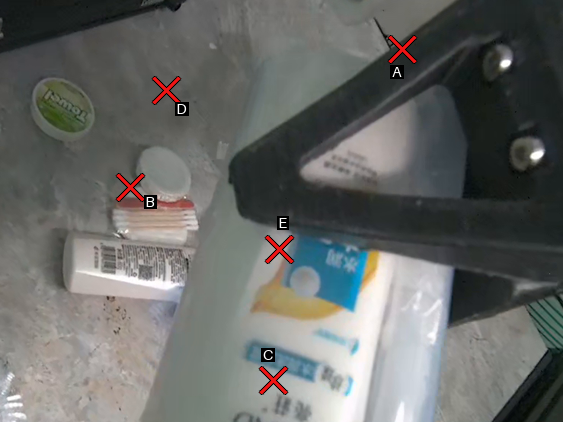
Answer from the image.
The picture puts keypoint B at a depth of 39 cm.
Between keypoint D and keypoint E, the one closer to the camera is keypoint E.
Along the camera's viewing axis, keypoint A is 12 cm out.
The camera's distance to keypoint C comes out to 11 cm.
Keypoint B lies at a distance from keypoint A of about 31 cm.
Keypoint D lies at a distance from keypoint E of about 37 cm.
